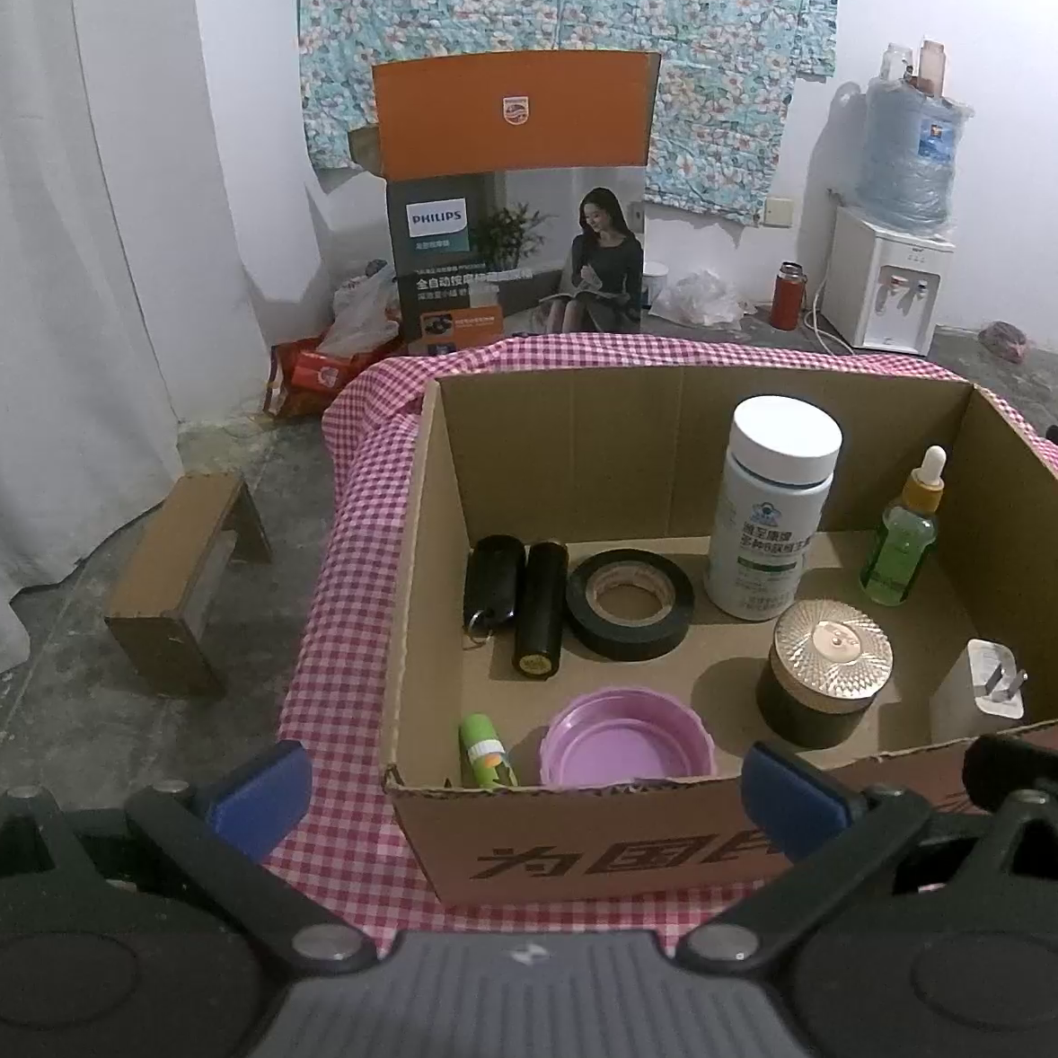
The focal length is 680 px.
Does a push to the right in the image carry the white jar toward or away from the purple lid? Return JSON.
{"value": "away from"}
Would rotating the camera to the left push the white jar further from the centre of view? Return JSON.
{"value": "yes"}
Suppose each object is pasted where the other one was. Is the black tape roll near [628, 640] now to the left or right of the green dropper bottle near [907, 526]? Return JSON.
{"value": "right"}
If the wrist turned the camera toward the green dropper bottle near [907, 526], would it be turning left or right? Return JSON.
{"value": "right"}
